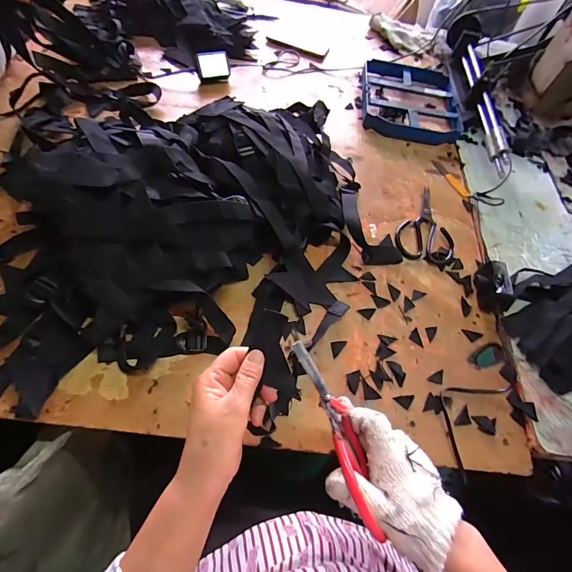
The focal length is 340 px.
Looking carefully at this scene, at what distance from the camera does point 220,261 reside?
0.473 metres

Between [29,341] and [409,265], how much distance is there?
0.584 metres

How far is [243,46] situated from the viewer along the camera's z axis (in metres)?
0.825

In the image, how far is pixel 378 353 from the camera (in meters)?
0.504

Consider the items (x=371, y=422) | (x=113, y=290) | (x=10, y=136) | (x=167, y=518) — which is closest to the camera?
(x=167, y=518)

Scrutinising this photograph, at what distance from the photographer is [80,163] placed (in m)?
0.457

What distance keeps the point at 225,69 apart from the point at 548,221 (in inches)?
29.36

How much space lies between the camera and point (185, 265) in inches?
19.05

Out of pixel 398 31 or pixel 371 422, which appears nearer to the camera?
pixel 371 422

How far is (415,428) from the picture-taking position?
460 mm

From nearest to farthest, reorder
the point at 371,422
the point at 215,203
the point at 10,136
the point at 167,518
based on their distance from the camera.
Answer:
the point at 167,518 < the point at 371,422 < the point at 215,203 < the point at 10,136

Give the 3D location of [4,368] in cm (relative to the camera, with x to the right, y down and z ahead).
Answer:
(-35.8, 10.5, 42.7)

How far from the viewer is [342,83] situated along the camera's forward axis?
2.664 feet

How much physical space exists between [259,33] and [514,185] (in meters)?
0.725

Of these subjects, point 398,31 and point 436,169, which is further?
point 398,31

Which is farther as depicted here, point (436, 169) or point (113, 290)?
point (436, 169)

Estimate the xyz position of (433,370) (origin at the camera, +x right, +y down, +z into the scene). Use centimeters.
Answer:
(22.0, 12.6, 50.2)

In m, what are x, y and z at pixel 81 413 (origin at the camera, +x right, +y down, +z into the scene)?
(-0.253, 0.158, 0.417)

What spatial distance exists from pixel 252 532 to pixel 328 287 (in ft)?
1.109

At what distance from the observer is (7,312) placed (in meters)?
0.463

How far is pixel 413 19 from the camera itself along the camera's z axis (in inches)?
69.09

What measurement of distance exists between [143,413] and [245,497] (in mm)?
163

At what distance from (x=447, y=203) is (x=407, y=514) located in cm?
56.6
